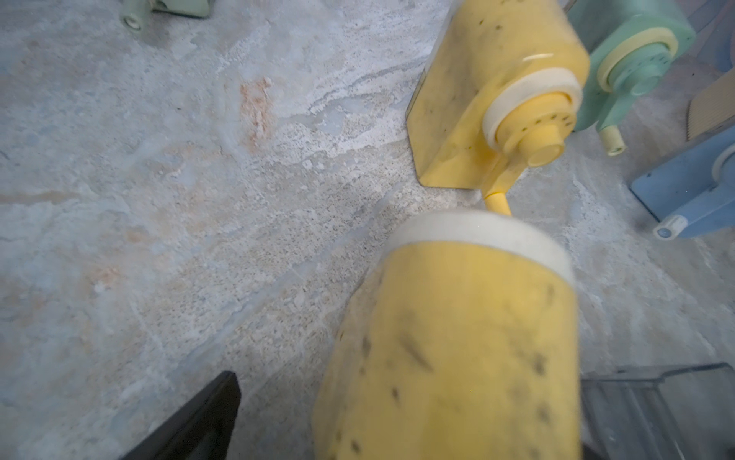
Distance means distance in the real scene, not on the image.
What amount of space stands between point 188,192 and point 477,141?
145 mm

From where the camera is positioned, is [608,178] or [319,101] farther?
[608,178]

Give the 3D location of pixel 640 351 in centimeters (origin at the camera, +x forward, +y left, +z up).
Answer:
(15.1, -16.4, -6.4)

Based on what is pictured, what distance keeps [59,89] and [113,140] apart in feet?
0.139

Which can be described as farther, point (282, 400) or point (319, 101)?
point (319, 101)

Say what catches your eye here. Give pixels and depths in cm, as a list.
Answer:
- yellow sharpener (449,339): 4.7 cm

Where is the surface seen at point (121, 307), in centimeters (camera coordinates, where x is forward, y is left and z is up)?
(10.5, 9.9, -2.8)

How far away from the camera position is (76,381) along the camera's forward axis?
3.70 inches

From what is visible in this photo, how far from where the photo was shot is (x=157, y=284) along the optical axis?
0.111 metres

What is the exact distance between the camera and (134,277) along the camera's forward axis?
0.110 m

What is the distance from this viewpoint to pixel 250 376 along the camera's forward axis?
0.106 metres

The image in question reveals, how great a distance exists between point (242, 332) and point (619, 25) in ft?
0.852

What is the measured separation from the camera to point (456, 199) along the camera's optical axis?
164 millimetres

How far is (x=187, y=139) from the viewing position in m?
0.139

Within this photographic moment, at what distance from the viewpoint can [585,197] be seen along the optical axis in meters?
0.192

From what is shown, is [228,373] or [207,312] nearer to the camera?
[228,373]

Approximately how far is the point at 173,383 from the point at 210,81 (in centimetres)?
15.3

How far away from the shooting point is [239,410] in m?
0.101
